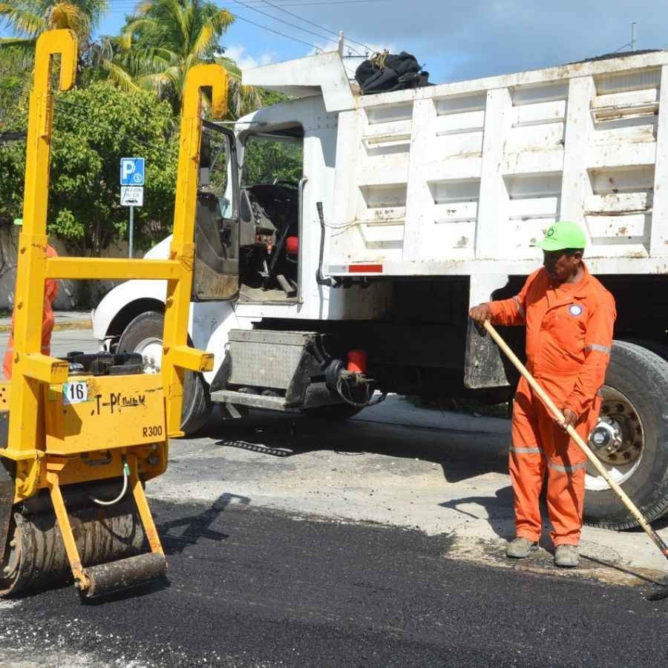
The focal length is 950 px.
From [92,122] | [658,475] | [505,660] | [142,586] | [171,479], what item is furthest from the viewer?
[92,122]

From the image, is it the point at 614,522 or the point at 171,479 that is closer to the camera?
the point at 614,522

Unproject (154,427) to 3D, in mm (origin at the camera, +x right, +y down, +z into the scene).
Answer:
(-819, 424, 4301)

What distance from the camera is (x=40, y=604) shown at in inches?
165

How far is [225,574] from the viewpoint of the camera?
465 cm

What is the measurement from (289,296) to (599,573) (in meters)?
3.81

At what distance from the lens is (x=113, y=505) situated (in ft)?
14.3

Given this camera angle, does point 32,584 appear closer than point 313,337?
Yes

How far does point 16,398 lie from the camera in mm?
3953

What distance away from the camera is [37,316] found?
12.8 ft

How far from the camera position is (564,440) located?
198 inches

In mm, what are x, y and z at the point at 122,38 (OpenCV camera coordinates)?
(-6617, -9269, 29625)

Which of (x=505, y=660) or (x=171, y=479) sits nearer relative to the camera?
(x=505, y=660)

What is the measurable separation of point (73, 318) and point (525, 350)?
1873cm

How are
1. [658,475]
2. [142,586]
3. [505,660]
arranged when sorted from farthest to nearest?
[658,475] > [142,586] > [505,660]

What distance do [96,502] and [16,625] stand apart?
0.61m

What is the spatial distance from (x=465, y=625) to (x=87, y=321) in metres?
19.4

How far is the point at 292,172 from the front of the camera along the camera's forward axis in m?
7.93

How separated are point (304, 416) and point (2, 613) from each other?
5.78m

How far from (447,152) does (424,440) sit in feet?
10.4

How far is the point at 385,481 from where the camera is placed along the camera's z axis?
7062mm

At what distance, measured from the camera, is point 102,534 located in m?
4.27

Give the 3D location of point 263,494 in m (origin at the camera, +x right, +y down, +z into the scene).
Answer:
(-0.49, 1.10, 6.48)
